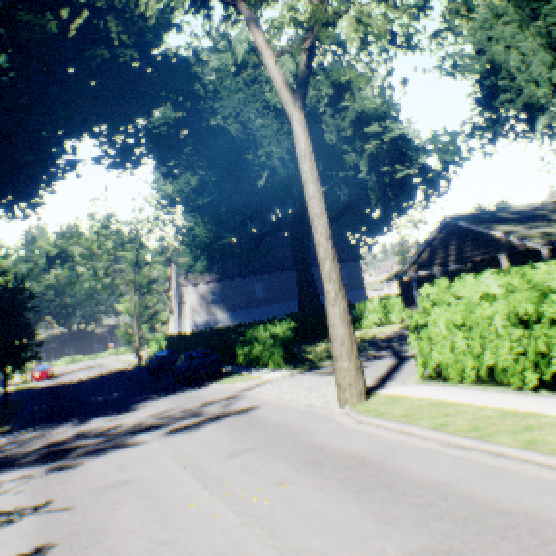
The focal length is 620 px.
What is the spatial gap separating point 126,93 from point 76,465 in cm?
2743

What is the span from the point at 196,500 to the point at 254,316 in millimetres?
55912

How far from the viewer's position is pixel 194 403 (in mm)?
25501

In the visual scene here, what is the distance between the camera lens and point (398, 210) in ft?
195

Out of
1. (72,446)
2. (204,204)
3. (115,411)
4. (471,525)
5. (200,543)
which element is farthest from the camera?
(204,204)

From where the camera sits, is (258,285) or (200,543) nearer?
(200,543)

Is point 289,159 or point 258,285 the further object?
point 258,285

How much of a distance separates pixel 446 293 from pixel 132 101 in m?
26.5

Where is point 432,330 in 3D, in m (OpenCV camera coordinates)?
(4.71, 1.40, 19.40)

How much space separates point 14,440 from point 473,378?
1662cm

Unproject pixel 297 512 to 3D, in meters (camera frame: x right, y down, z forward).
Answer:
(0.30, 3.40, 10.26)

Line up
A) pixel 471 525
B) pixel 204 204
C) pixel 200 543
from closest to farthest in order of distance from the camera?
pixel 471 525, pixel 200 543, pixel 204 204

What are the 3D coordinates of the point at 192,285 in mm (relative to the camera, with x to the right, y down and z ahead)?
(-8800, 230, 65555)

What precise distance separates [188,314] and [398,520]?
5914 cm

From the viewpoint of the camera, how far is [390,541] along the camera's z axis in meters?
8.47

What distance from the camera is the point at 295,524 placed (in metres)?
9.76

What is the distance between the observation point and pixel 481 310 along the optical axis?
17.2 m

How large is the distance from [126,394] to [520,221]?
2205 centimetres

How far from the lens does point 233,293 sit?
67.3 meters

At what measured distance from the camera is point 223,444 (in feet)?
54.1

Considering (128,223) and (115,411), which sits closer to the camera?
(115,411)

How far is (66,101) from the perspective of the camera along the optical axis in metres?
35.3

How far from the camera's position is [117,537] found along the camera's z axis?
10.7m
